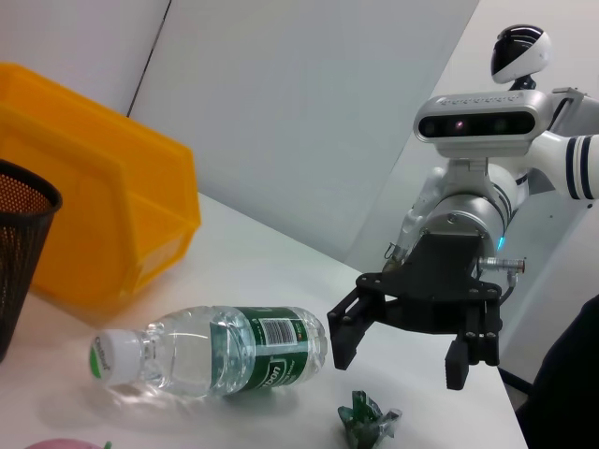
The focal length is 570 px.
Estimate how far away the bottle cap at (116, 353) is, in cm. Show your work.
True span ≈ 3.1 cm
Edges: (116, 329), (116, 384)
Span in the image = 384 - 329 = 55 px
Depth = focal length * true span / span in the image = 570 * 3.1 / 55 = 32.1 cm
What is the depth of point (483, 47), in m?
2.561
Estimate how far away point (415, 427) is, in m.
0.491
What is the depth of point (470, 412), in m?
0.567
